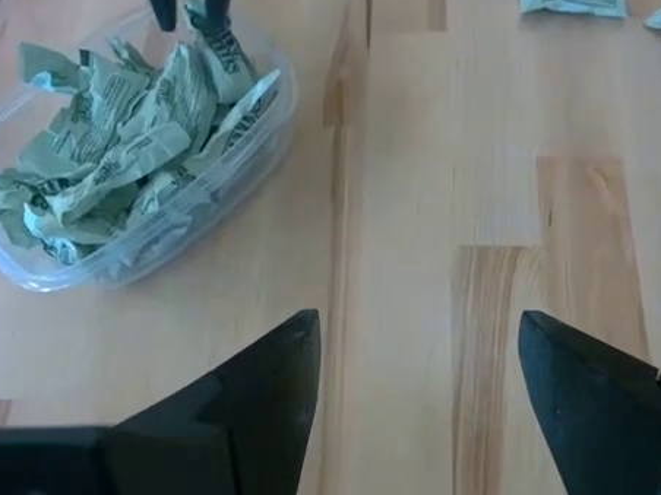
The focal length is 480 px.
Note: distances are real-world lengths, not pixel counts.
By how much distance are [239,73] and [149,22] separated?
11.4cm

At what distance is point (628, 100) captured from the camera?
0.233 metres

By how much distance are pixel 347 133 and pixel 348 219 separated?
0.159ft

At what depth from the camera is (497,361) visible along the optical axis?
0.661 ft

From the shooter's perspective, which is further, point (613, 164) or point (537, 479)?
point (613, 164)

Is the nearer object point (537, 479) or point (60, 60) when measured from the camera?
point (537, 479)

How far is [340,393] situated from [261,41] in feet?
0.648

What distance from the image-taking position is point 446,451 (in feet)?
0.633

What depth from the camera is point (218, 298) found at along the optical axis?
228 mm

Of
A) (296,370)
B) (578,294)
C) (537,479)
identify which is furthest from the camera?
(578,294)

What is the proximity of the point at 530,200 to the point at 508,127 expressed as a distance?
0.042m

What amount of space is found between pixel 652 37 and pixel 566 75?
5.6cm

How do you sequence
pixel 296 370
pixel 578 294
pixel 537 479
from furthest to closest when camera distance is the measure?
pixel 578 294, pixel 537 479, pixel 296 370

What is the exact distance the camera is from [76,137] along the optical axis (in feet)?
0.671

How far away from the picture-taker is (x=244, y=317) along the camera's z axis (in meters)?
0.223

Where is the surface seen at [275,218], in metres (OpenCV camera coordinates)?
(-0.026, -0.014, 0.237)

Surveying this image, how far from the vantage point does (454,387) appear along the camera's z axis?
200 mm

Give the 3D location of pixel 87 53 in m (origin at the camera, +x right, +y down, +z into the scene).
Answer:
(-0.101, -0.081, 0.208)

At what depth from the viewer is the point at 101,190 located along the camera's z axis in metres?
0.188

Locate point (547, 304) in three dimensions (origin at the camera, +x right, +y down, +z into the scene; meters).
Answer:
(0.099, 0.026, 0.206)

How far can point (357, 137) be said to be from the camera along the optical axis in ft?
0.807

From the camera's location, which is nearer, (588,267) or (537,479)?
(537,479)

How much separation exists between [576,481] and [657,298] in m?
0.162
